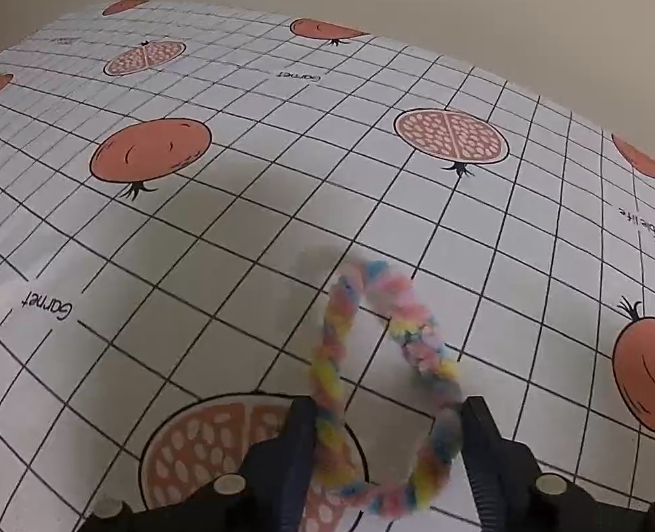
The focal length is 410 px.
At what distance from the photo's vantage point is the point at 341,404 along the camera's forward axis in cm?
12.3

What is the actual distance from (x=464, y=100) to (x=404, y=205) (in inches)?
5.15

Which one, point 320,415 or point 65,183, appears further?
point 65,183

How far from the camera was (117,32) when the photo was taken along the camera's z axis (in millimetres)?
339

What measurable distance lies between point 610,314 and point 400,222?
111mm

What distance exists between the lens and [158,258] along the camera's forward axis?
16.5cm

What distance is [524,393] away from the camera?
136 mm

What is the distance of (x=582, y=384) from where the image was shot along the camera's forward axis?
0.14 meters

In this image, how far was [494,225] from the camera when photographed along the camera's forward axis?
19.0cm

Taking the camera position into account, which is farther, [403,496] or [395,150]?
[395,150]

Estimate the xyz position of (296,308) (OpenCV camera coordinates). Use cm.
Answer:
(-1.2, 1.6, 15.4)

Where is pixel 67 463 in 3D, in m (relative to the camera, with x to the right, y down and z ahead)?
(-0.093, 0.064, 0.110)

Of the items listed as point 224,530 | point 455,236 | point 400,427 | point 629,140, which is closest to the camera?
point 224,530

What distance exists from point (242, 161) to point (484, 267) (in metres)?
0.13

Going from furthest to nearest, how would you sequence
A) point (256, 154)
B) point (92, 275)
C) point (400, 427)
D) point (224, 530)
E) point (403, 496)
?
point (256, 154) > point (92, 275) > point (400, 427) > point (403, 496) > point (224, 530)

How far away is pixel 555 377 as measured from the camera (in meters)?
0.14

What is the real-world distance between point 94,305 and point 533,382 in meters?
0.18

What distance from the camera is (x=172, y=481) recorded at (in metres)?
0.11

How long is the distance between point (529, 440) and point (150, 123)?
0.26 metres

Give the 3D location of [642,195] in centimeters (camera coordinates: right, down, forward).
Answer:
(21.8, -5.6, 22.6)

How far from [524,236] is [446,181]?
0.163 feet

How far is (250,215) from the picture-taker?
7.18 inches

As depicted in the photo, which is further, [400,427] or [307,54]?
[307,54]
